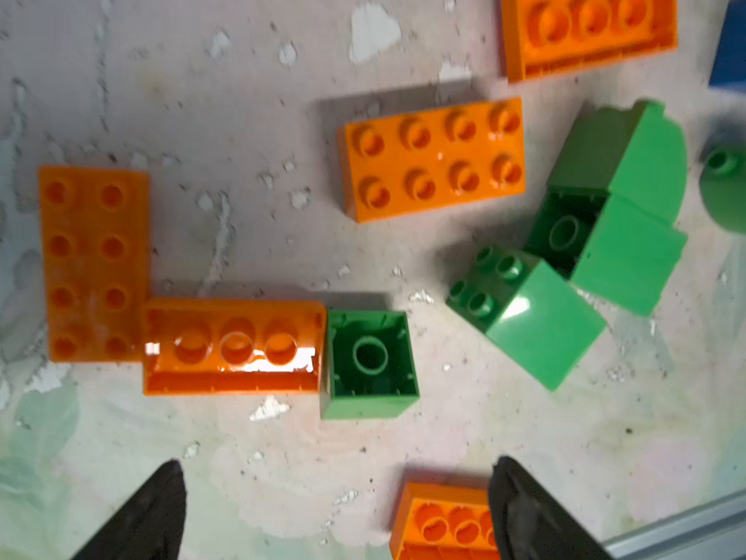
**Question:** If the wrist turned the camera away from the green block at [515, 300], would it be turning left or right?
**Answer:** Left

**Question:** If the photo were rotated a quarter turn clockwise, would the green block at [515, 300] end up nearer the bottom or top?
**Answer:** Bottom

